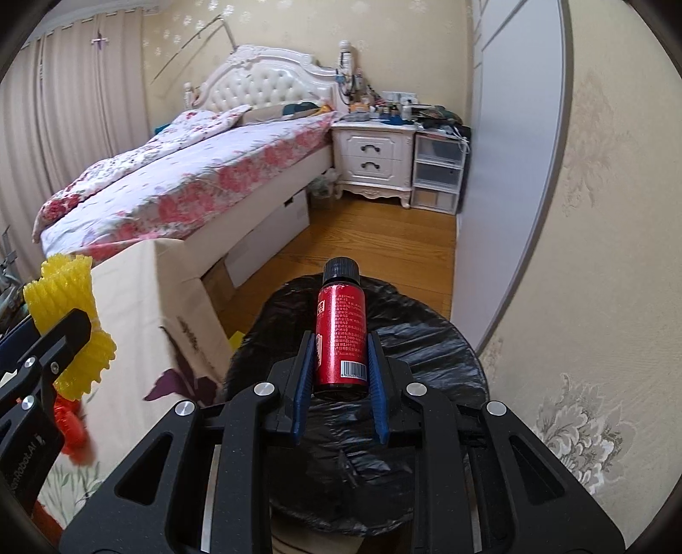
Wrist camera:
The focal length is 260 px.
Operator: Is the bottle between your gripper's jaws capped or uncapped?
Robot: Capped
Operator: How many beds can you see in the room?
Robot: One
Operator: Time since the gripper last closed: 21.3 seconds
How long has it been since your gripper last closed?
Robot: 21.3 seconds
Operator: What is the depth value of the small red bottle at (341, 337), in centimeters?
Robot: 10.7 centimetres
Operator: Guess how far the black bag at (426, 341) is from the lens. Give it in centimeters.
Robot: 28.5 centimetres
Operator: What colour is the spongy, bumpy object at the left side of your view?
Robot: Yellow
